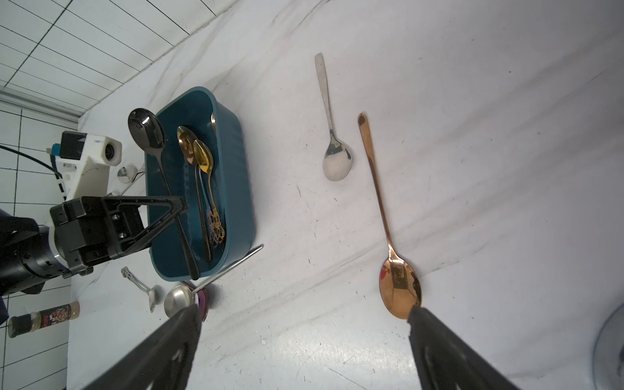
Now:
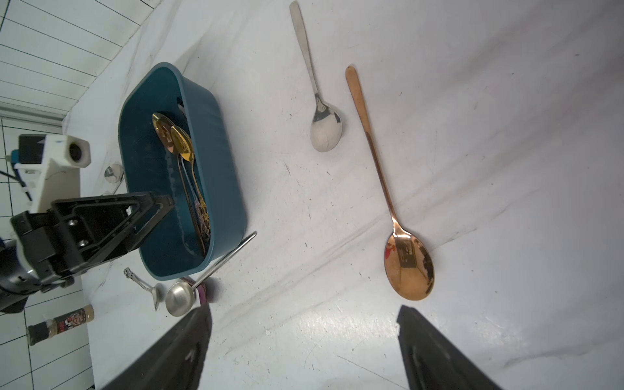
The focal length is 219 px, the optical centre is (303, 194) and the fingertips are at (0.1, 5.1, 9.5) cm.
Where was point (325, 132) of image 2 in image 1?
[337, 165]
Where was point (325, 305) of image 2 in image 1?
[322, 319]
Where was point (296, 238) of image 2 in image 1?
[301, 254]
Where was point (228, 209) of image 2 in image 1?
[242, 220]
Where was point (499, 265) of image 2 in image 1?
[476, 294]
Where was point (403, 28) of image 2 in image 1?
[408, 90]
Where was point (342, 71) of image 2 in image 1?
[355, 116]
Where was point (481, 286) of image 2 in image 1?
[461, 312]
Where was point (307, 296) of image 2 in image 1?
[306, 309]
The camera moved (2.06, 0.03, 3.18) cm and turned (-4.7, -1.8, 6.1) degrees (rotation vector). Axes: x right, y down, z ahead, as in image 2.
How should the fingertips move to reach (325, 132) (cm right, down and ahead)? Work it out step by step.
Match in image 1: (337, 165)
Lens distortion: small
With the camera's turn undone = (337, 165) rotated by (4.7, 1.8, -6.1) degrees = (340, 142)
Disparity in x = 340 − 325 = 15 px
Pixels from centre = 340 − 303 = 37 px
Depth = (focal length × move right − pixels from centre × move ahead) / disparity = (219 × 2.06 − 37 × 3.18) / 15 = (451.14 − 117.66) / 15 = 333.48 / 15 = 22.2 cm
Right of the camera ≈ 2.3 cm
Down from the camera ≈ -5.9 cm
From the fingertips = (right, down, depth) − fingertips = (2.3, -5.9, 22.2) − (0.1, 5.1, 9.5) = (2.2, -11.0, 12.7) cm
Between the fingers? no
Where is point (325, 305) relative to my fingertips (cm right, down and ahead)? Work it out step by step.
Match in image 1: (322, 319)
Lens distortion: small, but non-square pixels can throw off triangulation
Depth ≈ 24.5 cm
Right of the camera ≈ 2.5 cm
Down from the camera ≈ 11.6 cm
From the fingertips = (right, down, depth) − fingertips = (2.5, 11.6, 24.5) − (0.1, 5.1, 9.5) = (2.4, 6.5, 15.0) cm
Between the fingers? no
